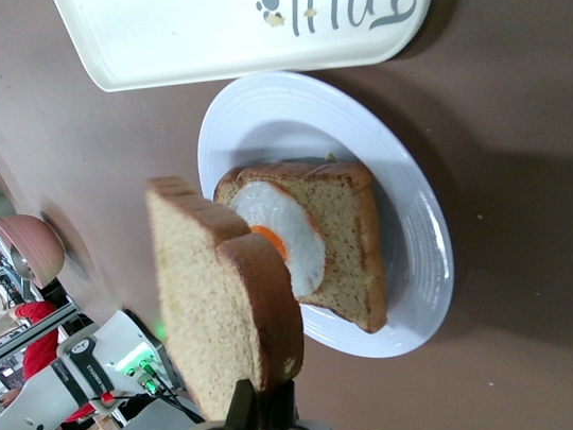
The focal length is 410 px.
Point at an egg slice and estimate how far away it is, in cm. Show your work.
Pixel: (273, 215)
Edges: (250, 183), (321, 282)
Apparent span = √((321 - 250)² + (282 - 183)²) = 122 px
Actual span ≈ 8.5 cm
Depth = focal length · actual span / apparent span = 410 · 8.5 / 122 = 28.6 cm
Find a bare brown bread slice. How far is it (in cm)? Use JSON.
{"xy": [334, 191], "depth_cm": 23.9}
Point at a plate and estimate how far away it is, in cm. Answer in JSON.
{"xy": [267, 116], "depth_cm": 26.3}
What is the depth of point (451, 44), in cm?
19.5
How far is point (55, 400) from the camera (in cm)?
81.6
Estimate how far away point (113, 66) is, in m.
0.41
